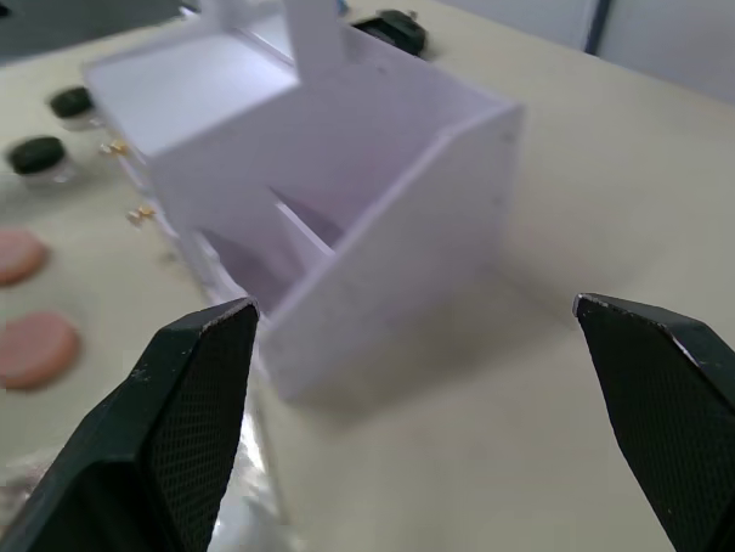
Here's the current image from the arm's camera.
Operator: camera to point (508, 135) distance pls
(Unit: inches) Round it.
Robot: I'd estimate 11 inches.
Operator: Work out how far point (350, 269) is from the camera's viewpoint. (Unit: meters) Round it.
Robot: Its depth is about 0.26 meters.
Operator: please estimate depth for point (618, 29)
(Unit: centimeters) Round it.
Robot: That's 68 centimeters.
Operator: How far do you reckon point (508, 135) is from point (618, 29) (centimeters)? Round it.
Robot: Roughly 57 centimeters.
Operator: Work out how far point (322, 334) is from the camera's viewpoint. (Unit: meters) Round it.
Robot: The depth is 0.28 meters.
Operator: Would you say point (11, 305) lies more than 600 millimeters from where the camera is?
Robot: Nope
